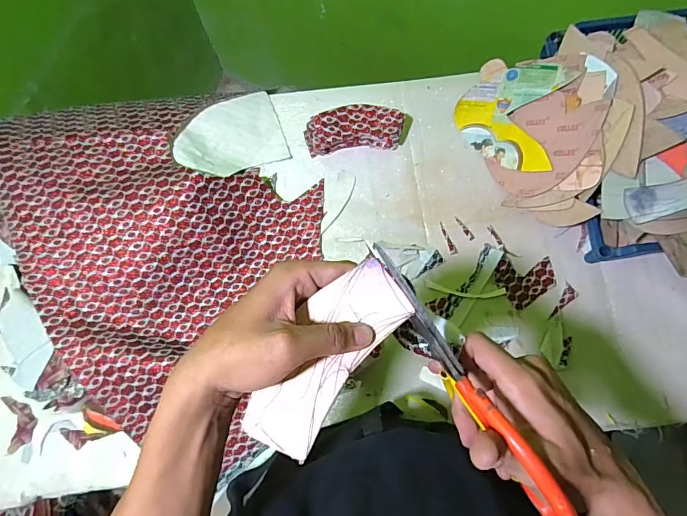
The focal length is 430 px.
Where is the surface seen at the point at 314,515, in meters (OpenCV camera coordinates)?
(-0.022, 0.195, 0.322)

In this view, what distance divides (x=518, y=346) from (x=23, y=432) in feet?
2.41

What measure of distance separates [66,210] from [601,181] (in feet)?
2.51

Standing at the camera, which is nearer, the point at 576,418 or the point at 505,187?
the point at 576,418

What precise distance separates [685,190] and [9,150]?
37.55 inches

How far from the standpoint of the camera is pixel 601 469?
0.27m

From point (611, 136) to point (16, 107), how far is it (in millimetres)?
1095

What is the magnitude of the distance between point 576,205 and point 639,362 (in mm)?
263

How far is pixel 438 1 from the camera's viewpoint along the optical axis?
88.5 cm

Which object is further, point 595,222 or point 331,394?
point 595,222

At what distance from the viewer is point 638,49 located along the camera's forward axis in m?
0.63

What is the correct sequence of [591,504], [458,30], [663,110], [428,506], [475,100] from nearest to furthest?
[591,504] < [428,506] < [663,110] < [475,100] < [458,30]

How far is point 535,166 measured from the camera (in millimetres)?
657

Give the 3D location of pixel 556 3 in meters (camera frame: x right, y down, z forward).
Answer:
(0.401, -0.480, 0.802)

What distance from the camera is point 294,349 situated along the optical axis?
248mm

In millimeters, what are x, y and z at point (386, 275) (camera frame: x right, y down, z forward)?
(29, 12, 284)

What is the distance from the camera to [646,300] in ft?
2.17

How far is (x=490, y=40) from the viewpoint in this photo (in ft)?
2.94

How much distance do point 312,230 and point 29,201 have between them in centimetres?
40.9

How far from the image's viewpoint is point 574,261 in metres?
0.67

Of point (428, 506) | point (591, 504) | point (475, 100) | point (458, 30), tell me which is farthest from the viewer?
point (458, 30)

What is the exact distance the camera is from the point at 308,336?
0.25 m

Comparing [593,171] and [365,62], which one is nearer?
[593,171]
